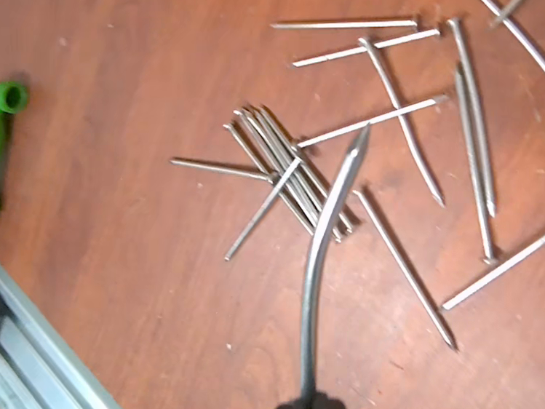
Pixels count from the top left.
The scene depth at point [12, 390] is 382 millimetres.
In this photo, of point [48, 403] and point [368, 58], the more distant one is point [48, 403].
The camera's distance to point [12, 42] comes out to 343 millimetres.
The camera's distance to point [291, 22] comes out to 222 millimetres.
Seen from the camera, point [213, 378] lies at a depth of 276 millimetres.
In this image, the depth of point [41, 198] is roughly 343 millimetres.
Point [213, 378] and point [368, 58] are 177 millimetres apart.
Taking depth into account, point [12, 390] and point [291, 22] are 322 millimetres apart.
